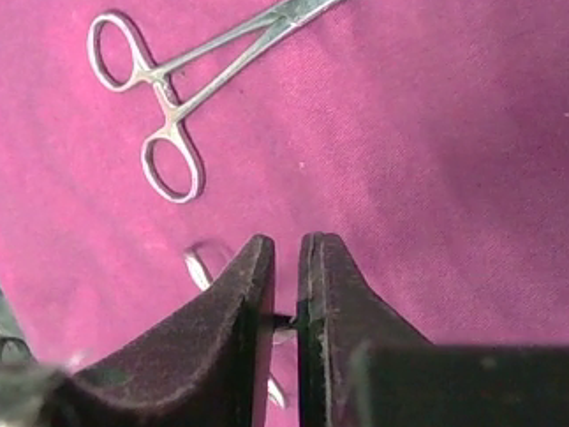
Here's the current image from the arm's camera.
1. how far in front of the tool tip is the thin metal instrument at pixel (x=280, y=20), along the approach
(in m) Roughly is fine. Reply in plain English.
Counting only the direction the gripper points, the thin metal instrument at pixel (x=280, y=20) is ahead of the jaw tips by 0.07 m.
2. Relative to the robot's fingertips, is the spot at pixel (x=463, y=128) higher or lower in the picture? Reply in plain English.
In the picture, the spot at pixel (x=463, y=128) appears higher than the robot's fingertips.
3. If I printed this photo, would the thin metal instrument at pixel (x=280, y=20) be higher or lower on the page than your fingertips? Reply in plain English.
In the photo, the thin metal instrument at pixel (x=280, y=20) appears higher than the fingertips.
